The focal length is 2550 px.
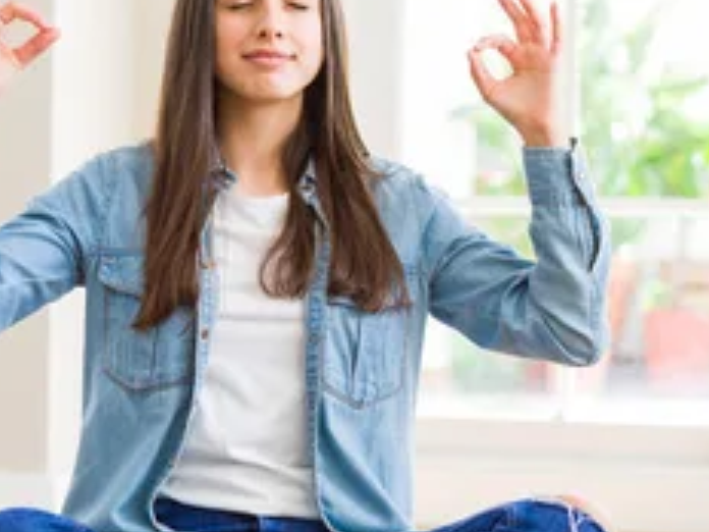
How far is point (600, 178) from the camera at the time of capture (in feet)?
16.6

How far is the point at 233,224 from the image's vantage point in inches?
115

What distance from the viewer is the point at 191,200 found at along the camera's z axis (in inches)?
113

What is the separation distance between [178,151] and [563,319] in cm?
49

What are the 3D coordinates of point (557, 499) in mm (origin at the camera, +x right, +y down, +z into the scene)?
(225, 260, 2817)

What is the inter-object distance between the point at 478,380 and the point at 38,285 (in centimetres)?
235

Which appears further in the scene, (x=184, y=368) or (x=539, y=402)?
(x=539, y=402)

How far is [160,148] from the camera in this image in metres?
2.91

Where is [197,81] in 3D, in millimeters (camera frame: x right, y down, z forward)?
(-177, -208, 2890)

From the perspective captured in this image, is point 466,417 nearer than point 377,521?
No

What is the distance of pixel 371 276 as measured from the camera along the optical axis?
9.39ft

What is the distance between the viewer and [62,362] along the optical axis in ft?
15.8

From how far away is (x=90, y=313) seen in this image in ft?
9.60

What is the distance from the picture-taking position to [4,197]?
4800mm

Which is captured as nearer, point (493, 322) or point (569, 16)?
point (493, 322)

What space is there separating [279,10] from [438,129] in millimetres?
2268

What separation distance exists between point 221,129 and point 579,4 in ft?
7.15

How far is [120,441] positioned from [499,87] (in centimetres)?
59

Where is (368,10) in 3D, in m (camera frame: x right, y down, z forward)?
(0.03, -0.51, 5.08)

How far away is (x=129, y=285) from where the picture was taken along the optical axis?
9.39ft

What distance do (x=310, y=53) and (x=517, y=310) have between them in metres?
0.38
